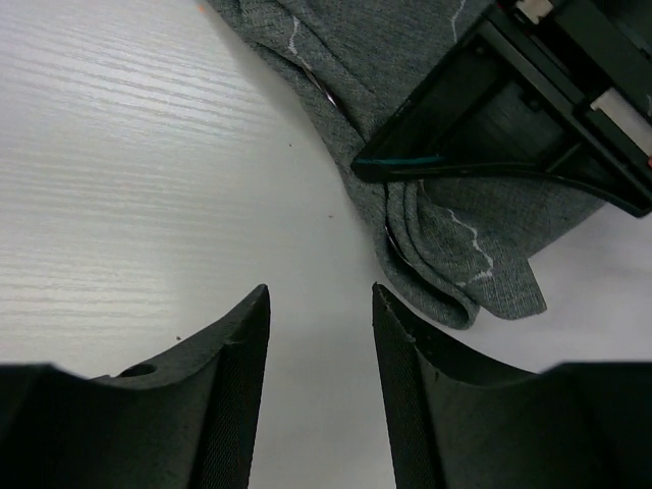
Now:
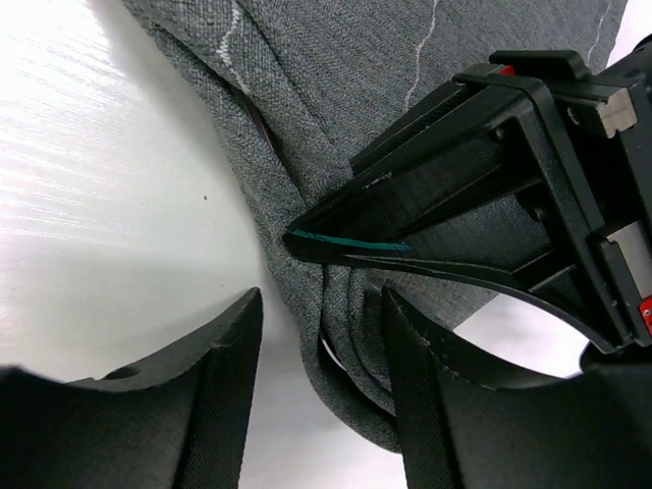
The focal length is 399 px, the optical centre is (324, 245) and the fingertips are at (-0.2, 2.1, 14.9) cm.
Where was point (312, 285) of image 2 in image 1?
[377, 199]
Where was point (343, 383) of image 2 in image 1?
[408, 272]
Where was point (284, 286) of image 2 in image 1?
[358, 204]
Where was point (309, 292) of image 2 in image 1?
[375, 205]
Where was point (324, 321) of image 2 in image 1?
[388, 224]
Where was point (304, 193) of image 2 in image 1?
[361, 132]
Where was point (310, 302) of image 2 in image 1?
[376, 211]
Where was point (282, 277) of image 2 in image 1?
[356, 197]
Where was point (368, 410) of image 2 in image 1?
[432, 296]
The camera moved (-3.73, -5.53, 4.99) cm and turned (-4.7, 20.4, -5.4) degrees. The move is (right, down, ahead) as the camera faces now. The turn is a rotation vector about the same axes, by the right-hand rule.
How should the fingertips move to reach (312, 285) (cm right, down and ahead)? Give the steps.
Match in image 1: (377, 199)
Lens distortion: small
With the camera's turn undone = (377, 199) rotated by (4.7, -20.4, 5.4) degrees = (239, 163)
Parallax in y = 163 − 285 = -122 px
Pixels from centre = 163 − 245 = -82 px
Depth = (focal length × move down − pixels from centre × move ahead) ÷ parallax = (399 × (-5.53) − (-82) × 4.99) ÷ (-122) = (-2206.47 − (-409.18)) ÷ (-122) = -1797.29 ÷ (-122) = 14.7 cm
Right of the camera = (x − centre x) × depth ÷ focal length = (312 − 324) × 14.7 ÷ 399 = -0.4 cm
Down from the camera = (y − centre y) × depth ÷ focal length = (285 − 245) × 14.7 ÷ 399 = 1.5 cm
From the fingertips = (right, down, depth) − fingertips = (-0.4, 1.5, 14.7) − (-0.2, 2.1, 14.9) = (-0.2, -0.6, -0.2) cm
Would the fingertips close on that exact spot? yes
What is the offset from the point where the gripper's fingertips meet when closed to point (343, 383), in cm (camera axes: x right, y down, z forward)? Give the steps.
Match in image 1: (408, 272)
Lens distortion: small
With the camera's turn undone = (408, 272) rotated by (4.7, -20.4, 5.4) degrees = (263, 240)
Parallax in y = 240 − 383 = -143 px
Pixels from centre = 240 − 245 = -5 px
Depth = (focal length × move down − pixels from centre × move ahead) ÷ parallax = (399 × (-5.53) − (-5) × 4.99) ÷ (-143) = (-2206.47 − (-24.95)) ÷ (-143) = -2181.52 ÷ (-143) = 15.3 cm
Right of the camera = (x − centre x) × depth ÷ focal length = (343 − 324) × 15.3 ÷ 399 = 0.7 cm
Down from the camera = (y − centre y) × depth ÷ focal length = (383 − 245) × 15.3 ÷ 399 = 5.3 cm
From the fingertips = (right, down, depth) − fingertips = (0.7, 5.3, 15.3) − (-0.2, 2.1, 14.9) = (0.9, 3.2, 0.4) cm
Would the fingertips close on that exact spot? no
